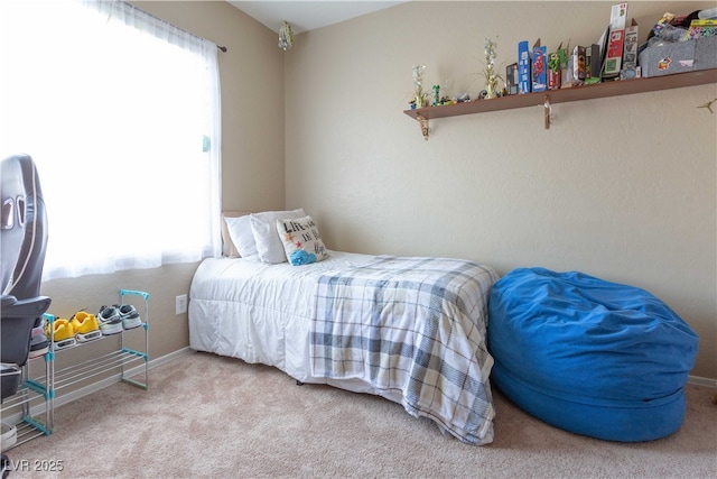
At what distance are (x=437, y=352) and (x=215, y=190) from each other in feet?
6.15

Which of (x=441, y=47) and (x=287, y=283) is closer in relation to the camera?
(x=287, y=283)

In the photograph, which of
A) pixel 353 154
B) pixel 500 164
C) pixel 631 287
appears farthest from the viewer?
pixel 353 154

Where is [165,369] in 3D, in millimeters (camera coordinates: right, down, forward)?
(-1203, 809, 2197)

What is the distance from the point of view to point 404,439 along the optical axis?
1.53 metres

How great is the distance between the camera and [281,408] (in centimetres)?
176

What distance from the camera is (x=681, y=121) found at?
78.4 inches

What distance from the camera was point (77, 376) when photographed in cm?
186

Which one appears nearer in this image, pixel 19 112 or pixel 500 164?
pixel 19 112

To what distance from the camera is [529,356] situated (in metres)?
1.63

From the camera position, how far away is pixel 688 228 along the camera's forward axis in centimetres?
201

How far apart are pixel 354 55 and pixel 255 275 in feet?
6.54

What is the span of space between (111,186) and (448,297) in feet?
6.16

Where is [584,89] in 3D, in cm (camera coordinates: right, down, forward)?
(128, -85, 200)

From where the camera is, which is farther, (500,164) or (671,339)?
(500,164)

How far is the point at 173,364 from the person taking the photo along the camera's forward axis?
7.49 ft

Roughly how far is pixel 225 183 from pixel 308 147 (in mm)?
856

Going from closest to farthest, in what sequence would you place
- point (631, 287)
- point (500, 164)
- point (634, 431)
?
point (634, 431) → point (631, 287) → point (500, 164)

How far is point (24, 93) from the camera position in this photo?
161cm

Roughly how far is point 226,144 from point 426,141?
152 cm

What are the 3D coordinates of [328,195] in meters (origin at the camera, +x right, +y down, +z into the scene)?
(-0.26, -0.39, 3.13)

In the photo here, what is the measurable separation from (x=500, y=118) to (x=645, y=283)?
1.36 meters

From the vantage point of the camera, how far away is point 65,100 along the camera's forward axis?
1.74 metres
